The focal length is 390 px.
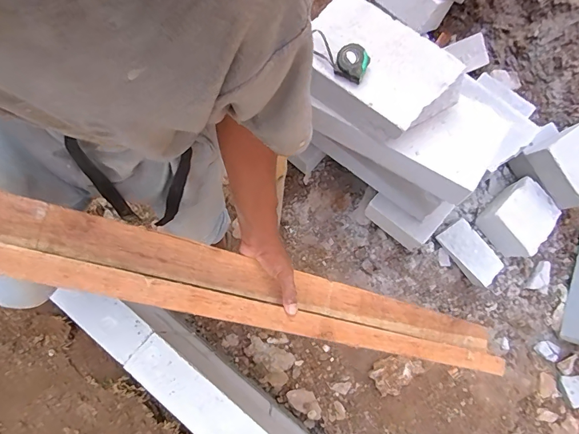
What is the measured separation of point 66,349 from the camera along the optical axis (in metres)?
1.159

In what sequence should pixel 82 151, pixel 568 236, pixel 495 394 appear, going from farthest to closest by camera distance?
pixel 568 236, pixel 495 394, pixel 82 151

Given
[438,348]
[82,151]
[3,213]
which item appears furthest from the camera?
[438,348]

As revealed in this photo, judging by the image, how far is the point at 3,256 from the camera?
1.359 feet

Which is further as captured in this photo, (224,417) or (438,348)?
(224,417)

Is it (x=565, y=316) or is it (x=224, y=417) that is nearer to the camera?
(x=224, y=417)

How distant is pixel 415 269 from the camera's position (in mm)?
1209

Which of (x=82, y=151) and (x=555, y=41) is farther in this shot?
(x=555, y=41)

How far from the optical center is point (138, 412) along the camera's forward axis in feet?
3.596

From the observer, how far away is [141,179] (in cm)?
57.6

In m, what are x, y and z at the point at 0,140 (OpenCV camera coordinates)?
(-0.381, -0.099, 0.517)

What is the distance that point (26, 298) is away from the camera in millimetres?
642

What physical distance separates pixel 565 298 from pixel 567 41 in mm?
794

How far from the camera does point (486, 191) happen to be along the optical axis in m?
1.263

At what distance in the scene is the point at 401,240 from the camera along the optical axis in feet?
3.825

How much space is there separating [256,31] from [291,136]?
162 mm

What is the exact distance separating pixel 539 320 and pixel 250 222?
3.910ft

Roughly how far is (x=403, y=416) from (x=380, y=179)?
2.425 ft

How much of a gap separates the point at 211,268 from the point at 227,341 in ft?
2.571

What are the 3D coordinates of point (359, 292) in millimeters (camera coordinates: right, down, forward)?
(119, 132, 648)

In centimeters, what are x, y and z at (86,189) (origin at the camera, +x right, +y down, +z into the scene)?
(-29.2, -3.7, 55.9)

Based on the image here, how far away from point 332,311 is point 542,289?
39.56 inches

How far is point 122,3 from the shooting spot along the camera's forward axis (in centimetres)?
19.3
